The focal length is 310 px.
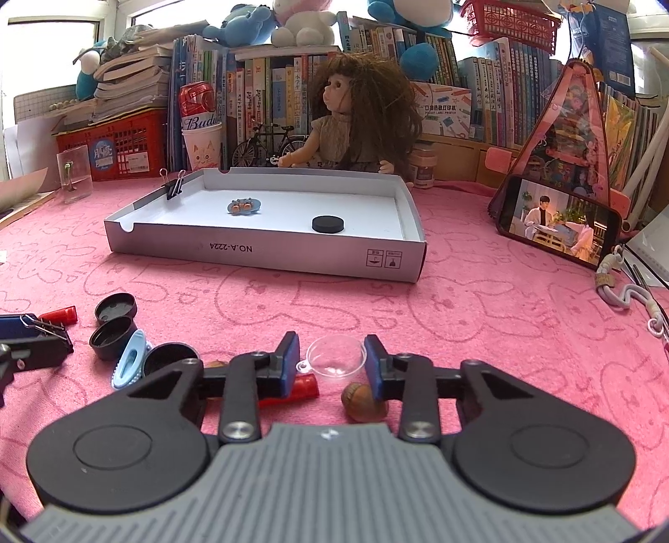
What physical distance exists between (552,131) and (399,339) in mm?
336

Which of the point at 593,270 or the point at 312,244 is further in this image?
the point at 593,270

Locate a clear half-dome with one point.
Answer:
(335, 357)

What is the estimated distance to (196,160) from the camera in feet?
1.697

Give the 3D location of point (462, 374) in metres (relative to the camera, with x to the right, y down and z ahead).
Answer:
(0.039, 0.032, 0.084)

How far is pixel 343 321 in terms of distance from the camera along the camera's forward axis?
0.200 m

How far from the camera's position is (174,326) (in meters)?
0.183

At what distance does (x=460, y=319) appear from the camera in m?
0.203

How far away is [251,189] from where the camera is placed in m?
0.450

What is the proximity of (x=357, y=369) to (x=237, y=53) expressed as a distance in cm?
61.8

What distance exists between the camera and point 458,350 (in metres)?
0.177

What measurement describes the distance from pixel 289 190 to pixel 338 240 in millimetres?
241

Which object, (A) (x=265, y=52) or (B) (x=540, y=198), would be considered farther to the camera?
(A) (x=265, y=52)

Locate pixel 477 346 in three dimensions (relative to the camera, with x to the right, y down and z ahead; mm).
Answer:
(94, 51, 179)

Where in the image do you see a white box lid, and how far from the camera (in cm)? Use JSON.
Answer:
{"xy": [268, 253], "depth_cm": 24.2}

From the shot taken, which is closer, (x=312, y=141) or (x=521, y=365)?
(x=521, y=365)

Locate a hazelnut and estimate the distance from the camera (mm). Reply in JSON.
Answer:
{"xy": [364, 403], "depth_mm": 131}

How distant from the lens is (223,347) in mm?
173

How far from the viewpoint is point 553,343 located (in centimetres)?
17.6

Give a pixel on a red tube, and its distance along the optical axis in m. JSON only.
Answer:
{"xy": [303, 386], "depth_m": 0.143}

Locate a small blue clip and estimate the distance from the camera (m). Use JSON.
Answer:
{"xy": [245, 206], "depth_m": 0.348}

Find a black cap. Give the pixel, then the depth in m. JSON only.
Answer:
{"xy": [327, 224], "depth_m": 0.322}

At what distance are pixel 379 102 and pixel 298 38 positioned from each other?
0.882ft
